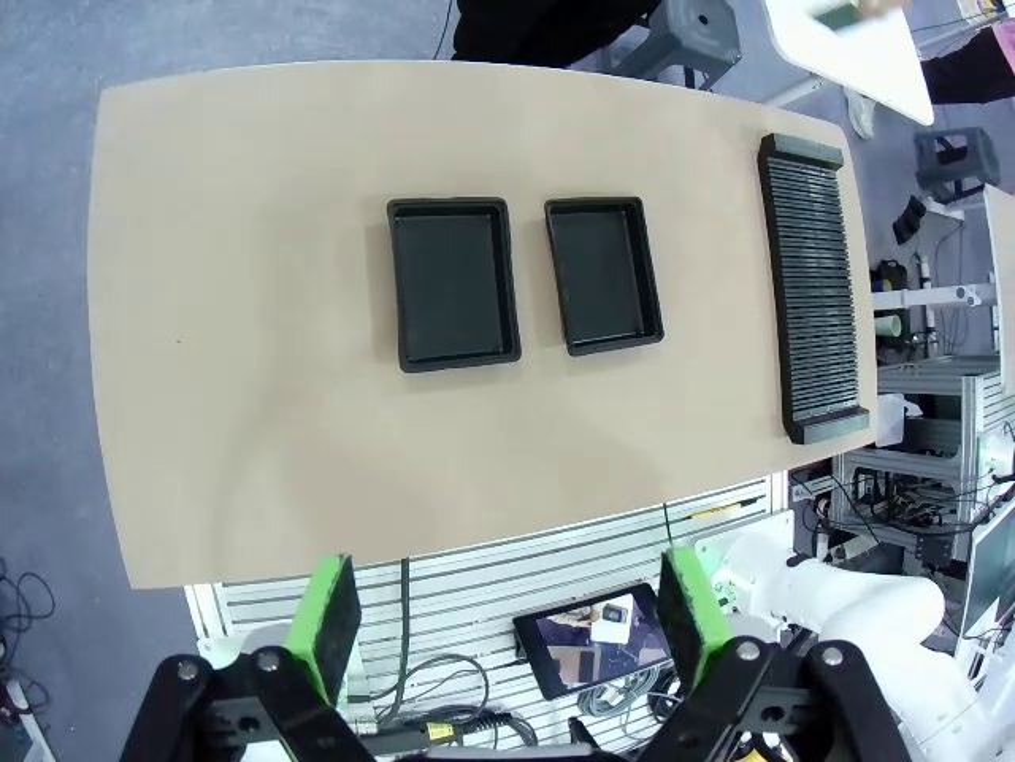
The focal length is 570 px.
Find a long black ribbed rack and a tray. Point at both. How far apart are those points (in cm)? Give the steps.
Long black ribbed rack: at (798, 167), depth: about 79.4 cm
Tray: at (449, 242), depth: about 64.5 cm
Gap in the image plane: about 57.0 cm
Depth gap = 79.4 - 64.5 = 14.9 cm
Distance = sqrt(gap in the image plane^2 + depth gap^2) = sqrt(57.0^2 + 14.9^2) = 58.9 cm
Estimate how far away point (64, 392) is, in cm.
118.1
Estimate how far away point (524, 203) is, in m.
0.67
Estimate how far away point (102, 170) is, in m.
0.50
